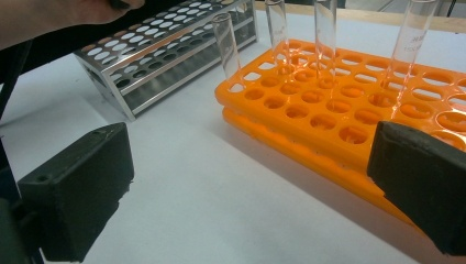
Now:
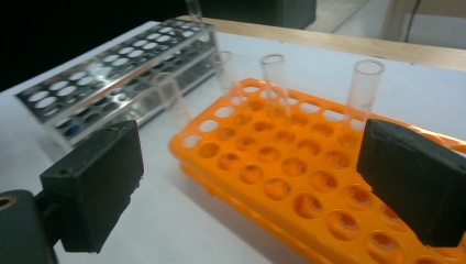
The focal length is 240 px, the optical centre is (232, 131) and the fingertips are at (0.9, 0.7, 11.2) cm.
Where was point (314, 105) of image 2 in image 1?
[357, 59]
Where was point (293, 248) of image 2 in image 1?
[336, 179]
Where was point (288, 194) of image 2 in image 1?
[333, 126]
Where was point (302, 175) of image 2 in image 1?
[346, 112]
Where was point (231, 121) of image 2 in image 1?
[274, 72]
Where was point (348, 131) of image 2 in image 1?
[391, 78]
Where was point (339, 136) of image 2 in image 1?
[382, 82]
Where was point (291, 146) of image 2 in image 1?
[334, 91]
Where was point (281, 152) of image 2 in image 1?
[325, 95]
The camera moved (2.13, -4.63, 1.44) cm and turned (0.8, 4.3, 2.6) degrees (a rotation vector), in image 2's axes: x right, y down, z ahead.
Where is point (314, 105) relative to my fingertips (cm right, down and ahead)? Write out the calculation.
Same point in image 1: (357, 59)
Lens distortion: small
Corrected for the turn = (357, 59) rotated by (-0.8, -4.3, -2.6) degrees = (331, 60)
Parallax in y = 60 - 105 = -45 px
Pixels from centre = 60 - 131 = -71 px
Depth = (focal length * move down - pixels from centre * move ahead) / parallax = (240 * (-4.63) - (-71) * 1.44) / (-45) = (-1111.2 - (-102.24)) / (-45) = -1008.96 / (-45) = 22.4 cm
Right of the camera = (x - centre x) * depth / focal length = (314 - 232) * 22.4 / 240 = 7.7 cm
Down from the camera = (y - centre y) * depth / focal length = (105 - 131) * 22.4 / 240 = -2.4 cm
Offset = (right, down, depth) - fingertips = (7.7, -2.4, 22.4) - (0.9, 0.7, 11.2) = (6.8, -3.1, 11.2) cm
Would closing now pinch that exact spot? no
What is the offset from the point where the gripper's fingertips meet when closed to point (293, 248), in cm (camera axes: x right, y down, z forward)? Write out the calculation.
Same point in image 1: (336, 179)
Lens distortion: small
Corrected for the turn = (336, 179) rotated by (-0.8, -4.3, -2.6) degrees = (318, 177)
Parallax in y = 177 - 248 = -71 px
Pixels from centre = 177 - 131 = 46 px
Depth = (focal length * move down - pixels from centre * move ahead) / parallax = (240 * (-4.63) - 46 * 1.44) / (-71) = (-1111.2 - 66.24) / (-71) = -1177.44 / (-71) = 16.6 cm
Right of the camera = (x - centre x) * depth / focal length = (293 - 232) * 16.6 / 240 = 4.2 cm
Down from the camera = (y - centre y) * depth / focal length = (248 - 131) * 16.6 / 240 = 8.1 cm
Offset = (right, down, depth) - fingertips = (4.2, 8.1, 16.6) - (0.9, 0.7, 11.2) = (3.3, 7.4, 5.4) cm
Would closing now pinch that exact spot? no
